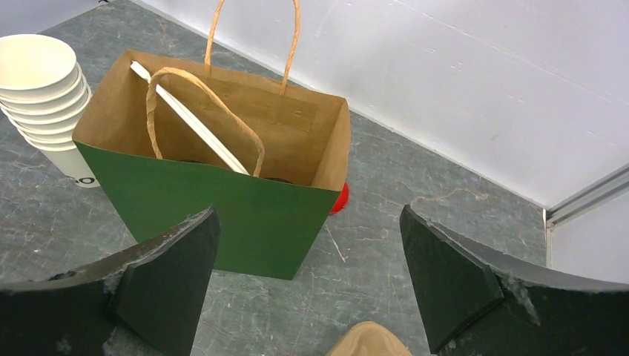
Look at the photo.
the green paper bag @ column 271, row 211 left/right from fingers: 3.7cm left.
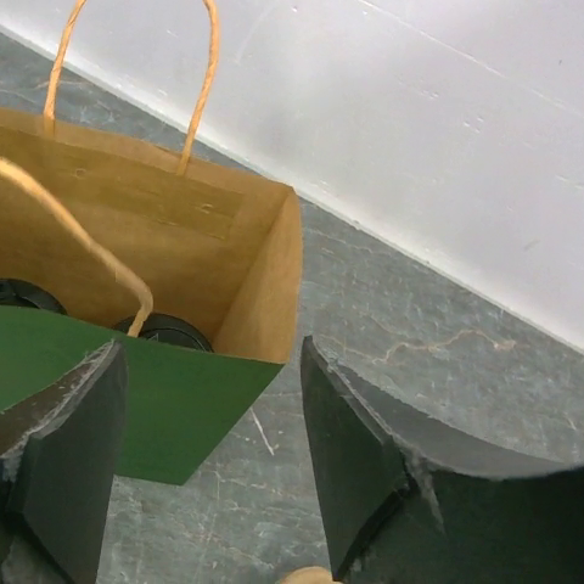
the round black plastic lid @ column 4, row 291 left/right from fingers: 15.0cm left.
